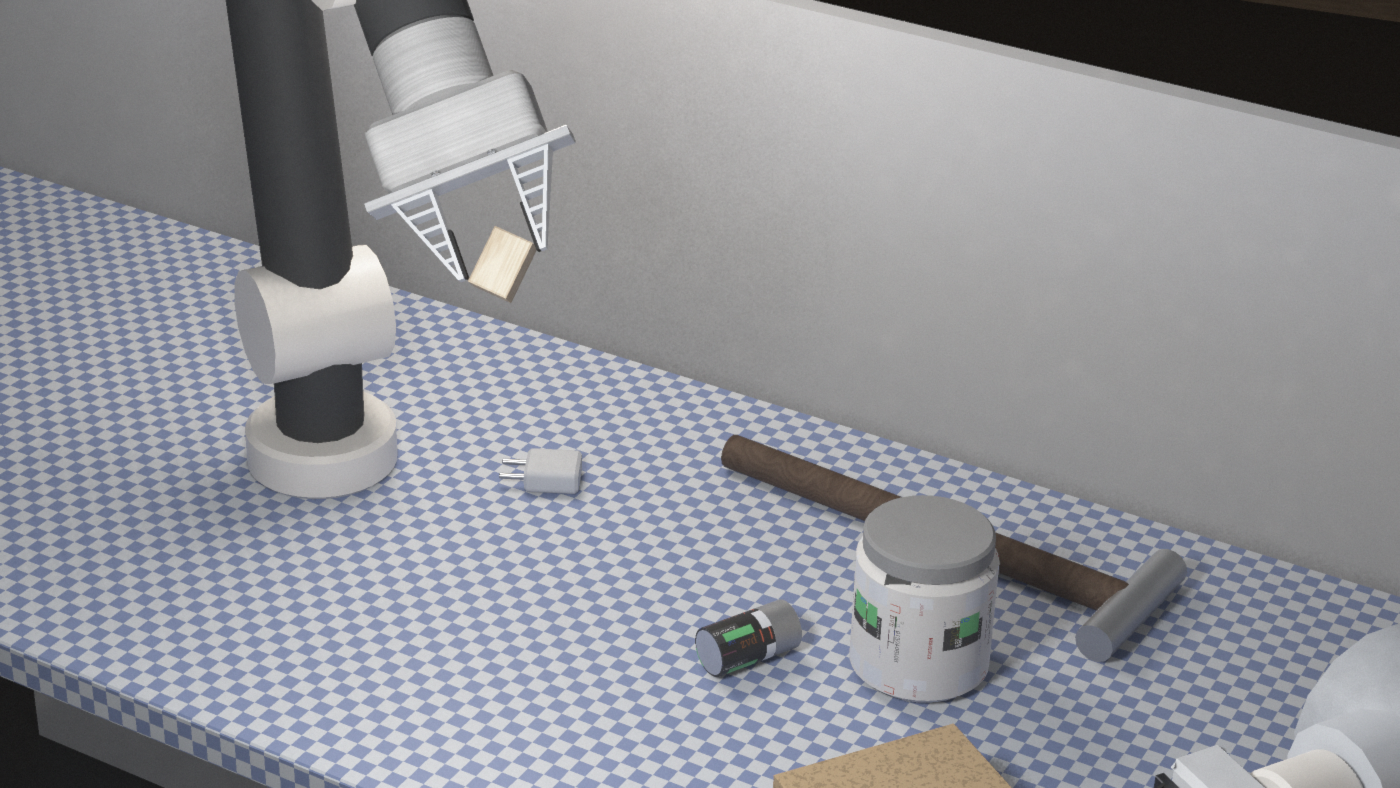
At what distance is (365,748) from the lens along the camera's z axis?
1.606 metres

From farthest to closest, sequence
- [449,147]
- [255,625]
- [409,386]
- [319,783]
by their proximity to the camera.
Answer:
[409,386]
[255,625]
[319,783]
[449,147]

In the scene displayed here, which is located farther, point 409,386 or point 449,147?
point 409,386

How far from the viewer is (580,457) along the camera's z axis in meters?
1.869

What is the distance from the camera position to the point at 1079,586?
174.2 cm

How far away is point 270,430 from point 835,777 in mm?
544

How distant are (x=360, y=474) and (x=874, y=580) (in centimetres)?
41.1

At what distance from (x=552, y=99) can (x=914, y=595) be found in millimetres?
781

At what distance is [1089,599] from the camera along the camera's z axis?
5.705 feet

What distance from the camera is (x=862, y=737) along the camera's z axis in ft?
5.340

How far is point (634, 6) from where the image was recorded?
7.098 feet

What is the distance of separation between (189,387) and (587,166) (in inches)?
17.66

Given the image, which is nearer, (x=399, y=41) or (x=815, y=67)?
(x=399, y=41)

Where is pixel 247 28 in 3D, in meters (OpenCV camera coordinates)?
(-0.297, -0.240, 1.730)

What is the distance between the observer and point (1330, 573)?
6.781ft

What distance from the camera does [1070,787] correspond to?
1.591 m

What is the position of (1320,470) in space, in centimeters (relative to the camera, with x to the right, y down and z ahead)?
(47.8, 5.9, 203.1)
